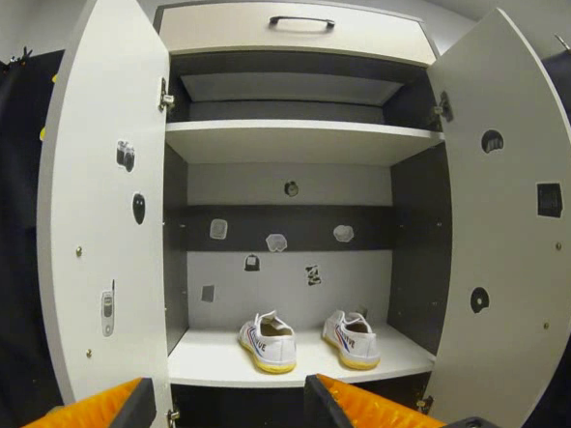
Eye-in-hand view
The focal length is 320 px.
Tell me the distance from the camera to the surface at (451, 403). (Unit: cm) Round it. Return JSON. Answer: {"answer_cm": 35}
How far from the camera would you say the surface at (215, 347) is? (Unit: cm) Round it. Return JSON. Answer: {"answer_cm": 55}
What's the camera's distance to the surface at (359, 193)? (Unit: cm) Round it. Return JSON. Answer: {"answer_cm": 72}
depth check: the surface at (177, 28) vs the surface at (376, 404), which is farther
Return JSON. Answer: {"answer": "surface at (177, 28)"}
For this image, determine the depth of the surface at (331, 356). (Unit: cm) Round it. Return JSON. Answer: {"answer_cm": 51}
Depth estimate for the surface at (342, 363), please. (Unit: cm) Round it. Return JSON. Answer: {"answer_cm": 48}
